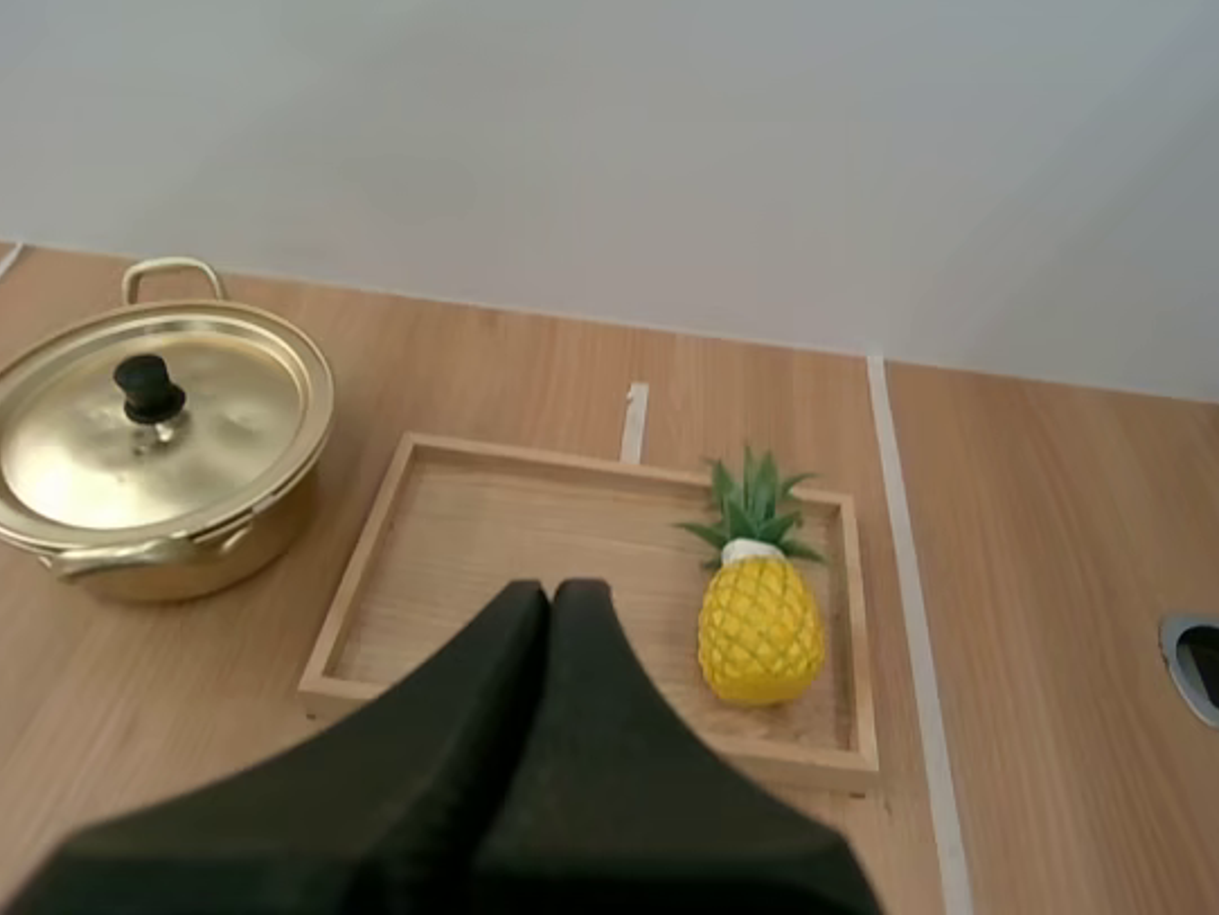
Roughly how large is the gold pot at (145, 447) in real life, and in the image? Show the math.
Real span ≈ 16.8 cm
Edges: (31, 349), (294, 536)
Span in pixels = √((294 − 31)² + (536 − 349)²) = 323 px
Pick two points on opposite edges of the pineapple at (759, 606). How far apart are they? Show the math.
Real span ≈ 10.5 cm
Edges: (741, 482), (774, 703)
Span in pixels = √((774 − 741)² + (703 − 482)²) = 223 px
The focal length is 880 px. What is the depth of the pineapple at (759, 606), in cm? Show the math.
Depth = focal length × real span / span in pixels = 880 × 10.5 / 223 = 41.4 cm
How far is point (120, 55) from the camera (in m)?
0.511
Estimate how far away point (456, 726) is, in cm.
7.2
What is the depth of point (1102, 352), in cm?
60.5
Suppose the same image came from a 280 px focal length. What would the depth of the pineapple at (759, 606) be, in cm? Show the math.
Depth = focal length × real span / span in pixels = 280 × 10.5 / 223 = 13.2 cm
